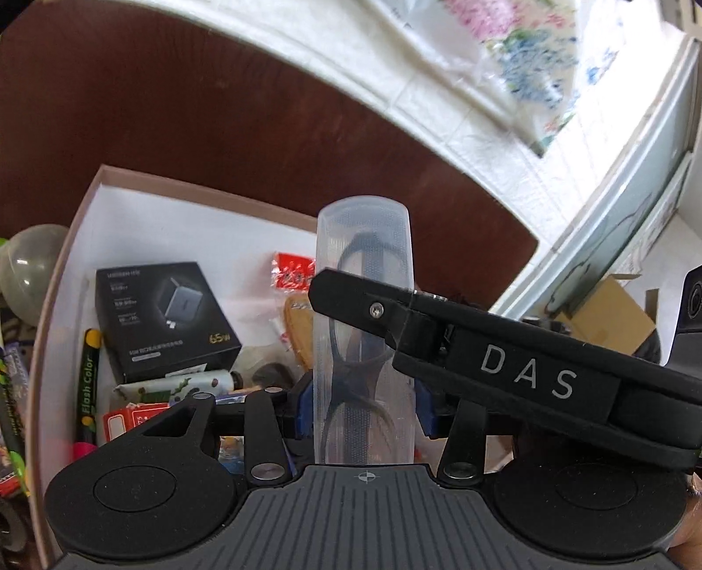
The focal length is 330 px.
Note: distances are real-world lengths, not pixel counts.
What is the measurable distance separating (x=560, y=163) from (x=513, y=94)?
308 millimetres

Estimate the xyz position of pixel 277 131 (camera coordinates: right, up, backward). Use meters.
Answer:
(-0.072, 0.138, -0.242)

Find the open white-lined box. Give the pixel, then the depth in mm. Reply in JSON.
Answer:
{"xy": [132, 211], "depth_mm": 210}

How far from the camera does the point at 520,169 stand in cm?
47.9

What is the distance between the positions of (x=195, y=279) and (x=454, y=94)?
0.34 metres

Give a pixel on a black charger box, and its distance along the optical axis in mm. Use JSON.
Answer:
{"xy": [167, 320], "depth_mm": 217}

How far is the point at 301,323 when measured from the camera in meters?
0.31

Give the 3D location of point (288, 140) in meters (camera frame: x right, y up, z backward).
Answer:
(-0.064, 0.135, -0.253)

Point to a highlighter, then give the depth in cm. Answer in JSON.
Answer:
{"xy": [88, 386], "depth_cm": 16.4}

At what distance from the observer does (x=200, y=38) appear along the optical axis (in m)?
0.15

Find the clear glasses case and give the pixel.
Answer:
(364,246)

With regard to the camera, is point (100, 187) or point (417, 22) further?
point (417, 22)

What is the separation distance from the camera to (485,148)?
0.41 metres

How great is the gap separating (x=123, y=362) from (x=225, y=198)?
15.8cm

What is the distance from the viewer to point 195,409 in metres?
0.08

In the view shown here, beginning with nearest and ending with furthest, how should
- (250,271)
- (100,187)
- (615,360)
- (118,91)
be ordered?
1. (615,360)
2. (118,91)
3. (100,187)
4. (250,271)

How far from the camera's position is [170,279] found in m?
0.24

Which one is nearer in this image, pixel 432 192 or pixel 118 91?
pixel 118 91

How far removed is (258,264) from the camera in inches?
12.43

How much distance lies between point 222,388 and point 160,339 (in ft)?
0.20

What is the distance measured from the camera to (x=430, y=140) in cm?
35.4
